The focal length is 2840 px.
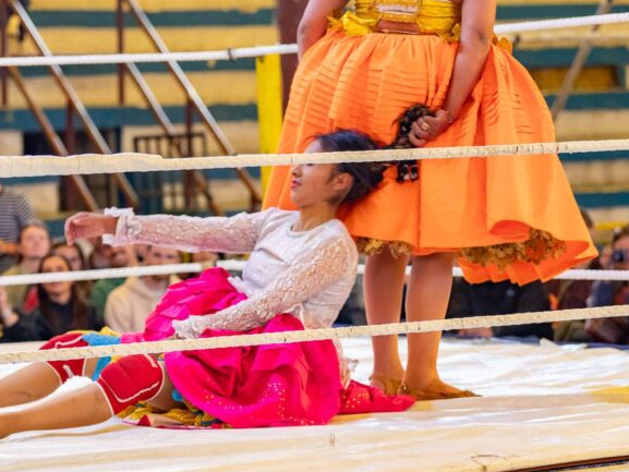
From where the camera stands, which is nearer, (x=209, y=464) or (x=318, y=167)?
(x=209, y=464)

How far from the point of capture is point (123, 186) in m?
12.3

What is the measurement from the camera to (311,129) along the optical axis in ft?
17.0

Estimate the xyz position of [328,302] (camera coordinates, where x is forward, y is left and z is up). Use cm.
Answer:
(495, -2, -12)

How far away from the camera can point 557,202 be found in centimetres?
510

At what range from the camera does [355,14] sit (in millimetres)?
5192

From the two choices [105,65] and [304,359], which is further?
[105,65]

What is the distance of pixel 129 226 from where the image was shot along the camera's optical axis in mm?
4979

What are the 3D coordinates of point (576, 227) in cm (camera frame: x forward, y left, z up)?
(512, -47, 2)

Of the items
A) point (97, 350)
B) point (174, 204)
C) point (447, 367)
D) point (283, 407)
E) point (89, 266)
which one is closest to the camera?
point (97, 350)

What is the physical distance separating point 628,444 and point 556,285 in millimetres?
5256

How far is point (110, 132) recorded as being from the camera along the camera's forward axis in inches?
573

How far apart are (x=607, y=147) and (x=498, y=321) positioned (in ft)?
1.15

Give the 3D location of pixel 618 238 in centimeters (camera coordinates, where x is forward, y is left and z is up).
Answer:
(879, -94, -1)

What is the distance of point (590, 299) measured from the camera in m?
8.54

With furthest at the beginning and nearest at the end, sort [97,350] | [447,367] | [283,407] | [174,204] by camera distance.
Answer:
[174,204]
[447,367]
[283,407]
[97,350]

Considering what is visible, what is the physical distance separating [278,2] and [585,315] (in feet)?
13.4

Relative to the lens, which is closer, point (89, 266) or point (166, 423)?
point (166, 423)

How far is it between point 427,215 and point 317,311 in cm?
26

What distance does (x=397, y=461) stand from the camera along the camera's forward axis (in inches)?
159

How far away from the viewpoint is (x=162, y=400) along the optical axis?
15.9ft

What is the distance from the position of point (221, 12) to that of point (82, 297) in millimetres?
7017

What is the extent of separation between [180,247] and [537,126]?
702 millimetres
